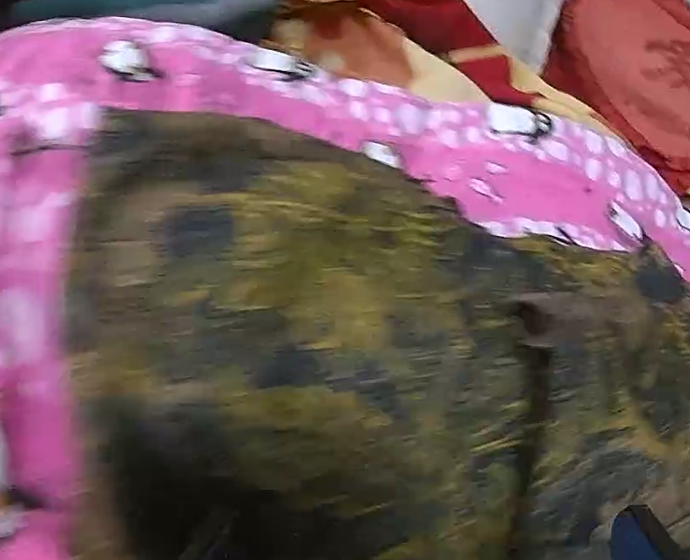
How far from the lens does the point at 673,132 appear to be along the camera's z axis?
570 mm

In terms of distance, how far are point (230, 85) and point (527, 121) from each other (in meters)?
0.21

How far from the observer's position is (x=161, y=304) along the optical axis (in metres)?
0.14

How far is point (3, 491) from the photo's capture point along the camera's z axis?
12.4cm

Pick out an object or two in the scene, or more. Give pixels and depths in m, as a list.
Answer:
- red heart cushion (664, 70): 0.569 m

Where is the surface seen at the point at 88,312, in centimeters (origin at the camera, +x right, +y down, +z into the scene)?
(-7.4, 0.6, 13.6)

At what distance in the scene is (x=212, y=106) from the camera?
303 millimetres

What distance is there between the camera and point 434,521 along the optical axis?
0.14 m

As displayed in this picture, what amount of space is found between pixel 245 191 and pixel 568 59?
2.023 feet

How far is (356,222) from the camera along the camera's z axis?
6.84 inches

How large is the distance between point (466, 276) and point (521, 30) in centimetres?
53.3

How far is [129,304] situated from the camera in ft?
0.47

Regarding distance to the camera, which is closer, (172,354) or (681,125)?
(172,354)

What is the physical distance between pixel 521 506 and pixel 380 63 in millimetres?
437

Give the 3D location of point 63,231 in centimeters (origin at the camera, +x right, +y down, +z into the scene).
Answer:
(-9.5, -2.0, 15.6)

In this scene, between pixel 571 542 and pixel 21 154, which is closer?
pixel 571 542

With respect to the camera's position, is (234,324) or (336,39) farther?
(336,39)

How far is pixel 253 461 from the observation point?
0.13 metres
